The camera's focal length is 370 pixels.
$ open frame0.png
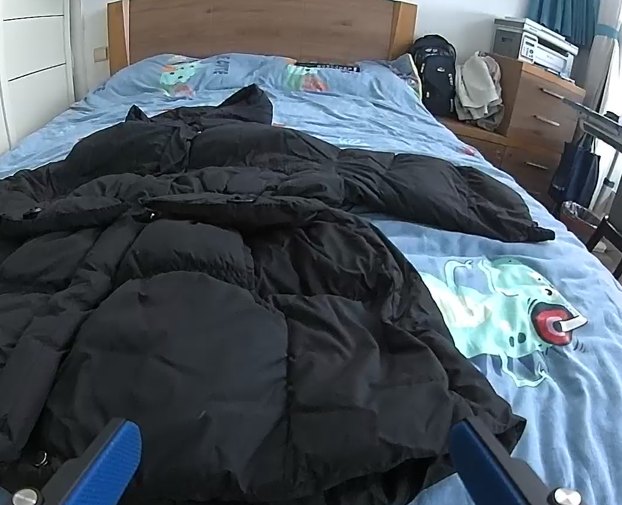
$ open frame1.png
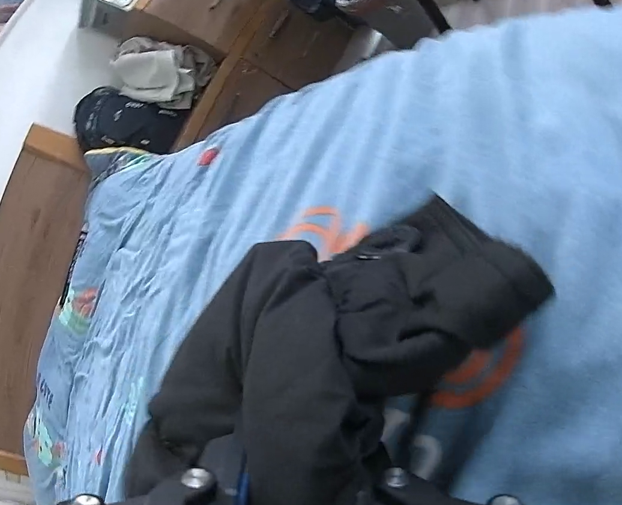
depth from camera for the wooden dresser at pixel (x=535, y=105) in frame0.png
147.3 cm

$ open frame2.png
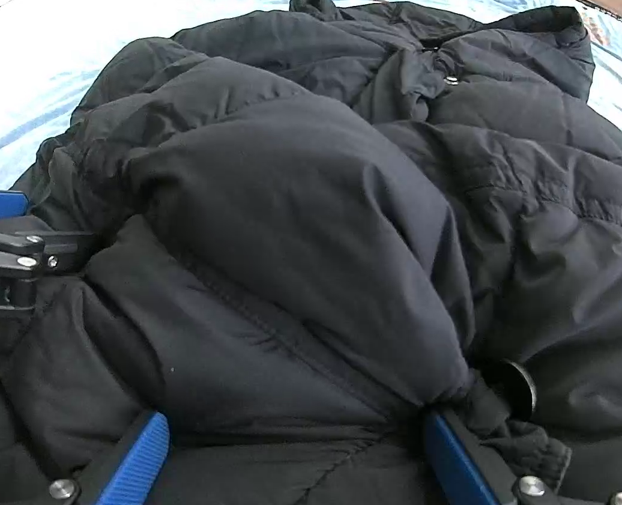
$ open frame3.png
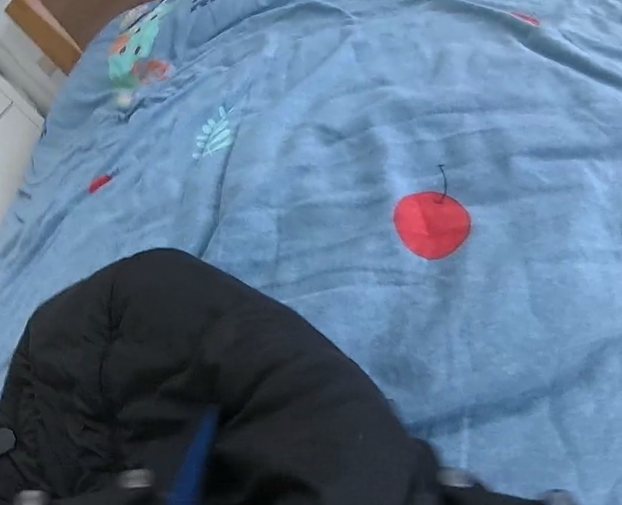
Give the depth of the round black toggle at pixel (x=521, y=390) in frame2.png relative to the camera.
10.3 cm

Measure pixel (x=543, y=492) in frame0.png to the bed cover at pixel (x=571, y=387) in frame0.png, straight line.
31.9 cm

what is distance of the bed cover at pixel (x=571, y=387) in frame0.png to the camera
28.8 cm

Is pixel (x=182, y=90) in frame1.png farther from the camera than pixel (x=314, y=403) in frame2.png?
yes

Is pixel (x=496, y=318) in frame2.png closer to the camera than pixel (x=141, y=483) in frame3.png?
no

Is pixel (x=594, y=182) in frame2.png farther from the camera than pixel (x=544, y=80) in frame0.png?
no

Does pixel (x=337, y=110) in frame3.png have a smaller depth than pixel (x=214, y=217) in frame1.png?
yes

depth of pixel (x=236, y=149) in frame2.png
11.2 cm

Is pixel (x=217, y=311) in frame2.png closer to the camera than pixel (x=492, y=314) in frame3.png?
yes

